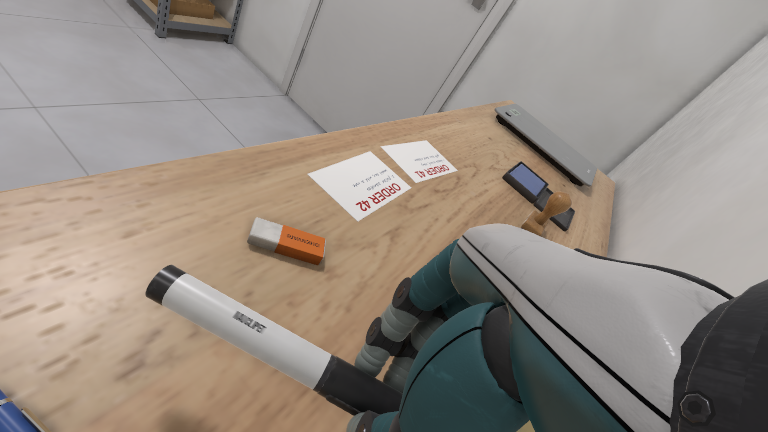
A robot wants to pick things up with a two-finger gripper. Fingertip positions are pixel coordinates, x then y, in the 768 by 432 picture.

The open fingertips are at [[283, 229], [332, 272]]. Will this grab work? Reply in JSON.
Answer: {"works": false, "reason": "slips"}

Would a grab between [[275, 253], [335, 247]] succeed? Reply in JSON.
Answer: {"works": false, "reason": "finger_hits_object"}

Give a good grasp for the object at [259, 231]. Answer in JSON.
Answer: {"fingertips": [[260, 211], [322, 284]]}

